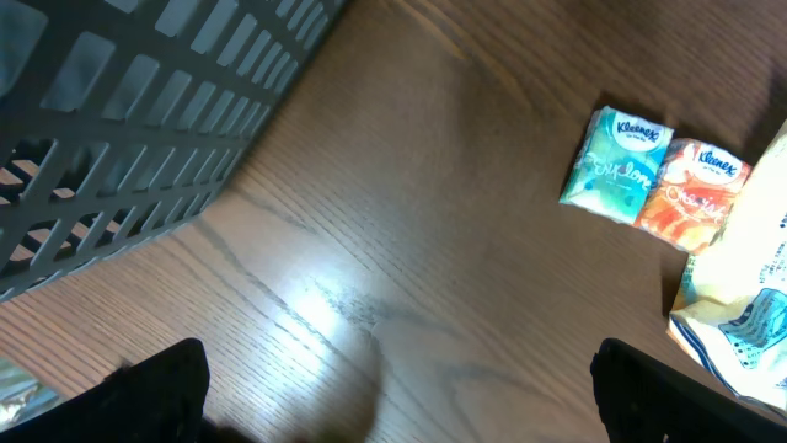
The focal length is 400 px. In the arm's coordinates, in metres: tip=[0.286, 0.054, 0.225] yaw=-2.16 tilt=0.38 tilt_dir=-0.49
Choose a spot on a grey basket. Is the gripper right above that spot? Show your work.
Grey basket: pixel (145, 81)
Going straight down, the gripper lands at: (405, 242)
Error right in the picture ≈ -0.098 m
Error up in the picture ≈ 0.082 m
Picture right, in the arm's axes = (cos(yaw), sin(yaw)) = (cos(-2.16), sin(-2.16)) = (-0.556, -0.831)
Picture up, in the arm's axes = (-sin(yaw), cos(yaw)) = (0.831, -0.556)
Move = error right * picture right + error up * picture up = -0.098 * (-0.556, -0.831) + 0.082 * (0.831, -0.556) = (0.123, 0.036) m
Target = tip + move = (0.286, 0.054) + (0.123, 0.036) = (0.409, 0.090) m
Length of the move = sqrt(0.123^2 + 0.036^2) = 0.128 m
Lined up (within 0.02 m)? 0.128 >= 0.02, so no
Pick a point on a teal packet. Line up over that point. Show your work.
Teal packet: pixel (610, 185)
Going straight down, the gripper lands at: (405, 242)
Error right in the picture ≈ 0.147 m
Error up in the picture ≈ 0.048 m
Picture right, in the arm's axes = (cos(yaw), sin(yaw)) = (cos(-2.16), sin(-2.16)) = (-0.556, -0.831)
Picture up, in the arm's axes = (-sin(yaw), cos(yaw)) = (0.831, -0.556)
Move = error right * picture right + error up * picture up = 0.147 * (-0.556, -0.831) + 0.048 * (0.831, -0.556) = (-0.042, -0.149) m
Target = tip + move = (0.286, 0.054) + (-0.042, -0.149) = (0.244, -0.095) m
Length of the move = sqrt((-0.042)^2 + (-0.149)^2) = 0.155 m
Lined up to begin with (within 0.02 m)? 0.155 >= 0.02, so no
